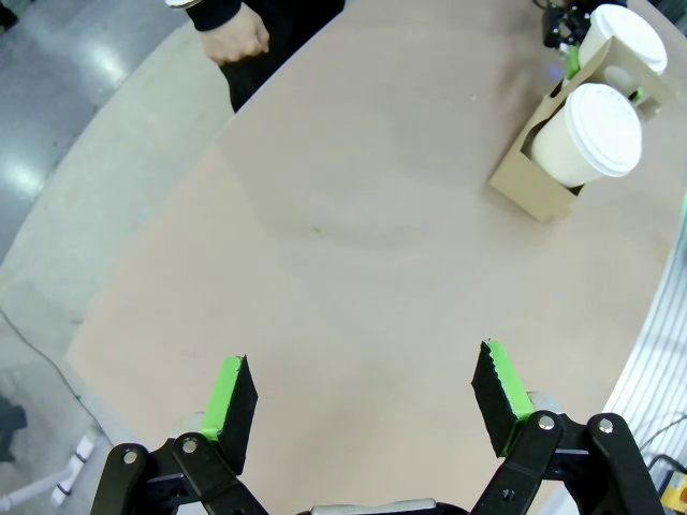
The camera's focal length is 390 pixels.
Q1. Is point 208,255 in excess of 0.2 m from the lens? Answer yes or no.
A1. yes

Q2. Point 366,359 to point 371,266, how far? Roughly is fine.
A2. The distance separating point 366,359 and point 371,266 is roughly 0.10 m.

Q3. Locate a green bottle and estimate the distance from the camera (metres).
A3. No green bottle in view, so I can't say.

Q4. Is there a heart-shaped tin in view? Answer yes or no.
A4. no

